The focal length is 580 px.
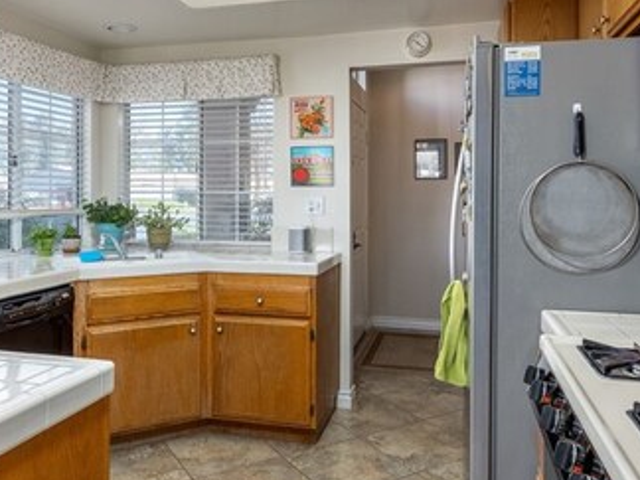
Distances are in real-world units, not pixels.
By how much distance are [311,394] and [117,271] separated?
3.68ft

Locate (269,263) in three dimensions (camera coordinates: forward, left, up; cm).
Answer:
(292, 26, -11)

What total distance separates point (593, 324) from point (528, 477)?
0.53 metres

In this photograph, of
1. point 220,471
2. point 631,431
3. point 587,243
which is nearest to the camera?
point 631,431

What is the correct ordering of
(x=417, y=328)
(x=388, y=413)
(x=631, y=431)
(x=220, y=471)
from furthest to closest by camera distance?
1. (x=417, y=328)
2. (x=388, y=413)
3. (x=220, y=471)
4. (x=631, y=431)

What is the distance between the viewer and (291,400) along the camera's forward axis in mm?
2936

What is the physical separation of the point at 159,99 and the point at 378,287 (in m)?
2.64

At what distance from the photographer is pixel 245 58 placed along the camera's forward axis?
11.1 feet

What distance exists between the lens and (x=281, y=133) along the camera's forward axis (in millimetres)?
3468

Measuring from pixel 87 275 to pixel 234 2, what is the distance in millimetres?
1475

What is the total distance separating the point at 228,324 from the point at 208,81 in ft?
4.89

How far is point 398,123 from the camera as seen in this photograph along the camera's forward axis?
5.08m

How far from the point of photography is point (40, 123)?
3300mm

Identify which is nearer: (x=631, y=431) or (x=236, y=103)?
(x=631, y=431)

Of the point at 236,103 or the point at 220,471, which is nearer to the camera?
the point at 220,471

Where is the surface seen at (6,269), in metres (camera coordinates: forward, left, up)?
(2.60, 1.43, -0.13)

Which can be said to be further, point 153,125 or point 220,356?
point 153,125

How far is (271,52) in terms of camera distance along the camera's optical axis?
11.3 feet

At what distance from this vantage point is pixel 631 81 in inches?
66.6

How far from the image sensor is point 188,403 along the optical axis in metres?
2.97

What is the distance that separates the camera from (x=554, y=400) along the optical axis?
50.7 inches

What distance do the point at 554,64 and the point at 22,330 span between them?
2.22 m

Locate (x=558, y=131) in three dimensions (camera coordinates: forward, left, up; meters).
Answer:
(1.73, -0.71, 0.33)
